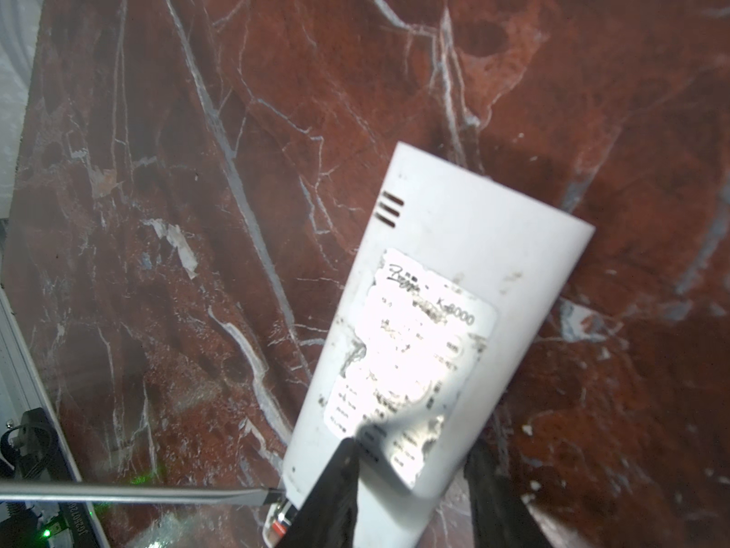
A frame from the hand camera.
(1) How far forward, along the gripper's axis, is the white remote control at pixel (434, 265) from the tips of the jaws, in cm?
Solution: 0.9 cm
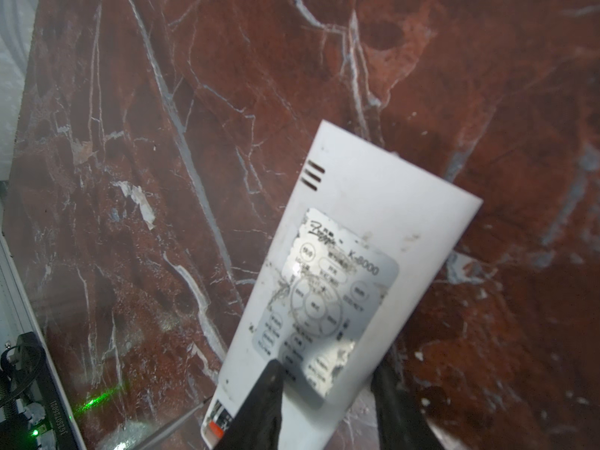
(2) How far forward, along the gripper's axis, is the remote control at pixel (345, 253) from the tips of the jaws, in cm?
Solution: 0.6 cm
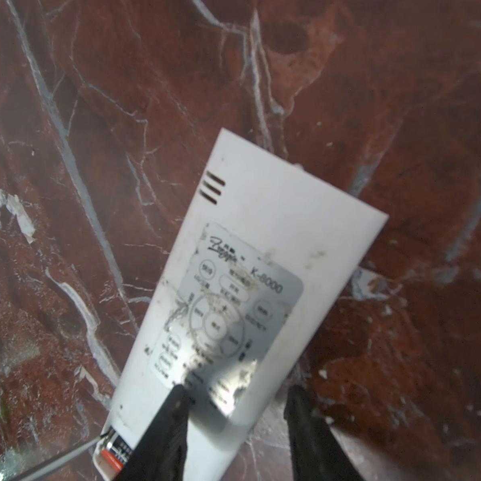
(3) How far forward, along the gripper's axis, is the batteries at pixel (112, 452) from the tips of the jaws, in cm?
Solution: 0.6 cm
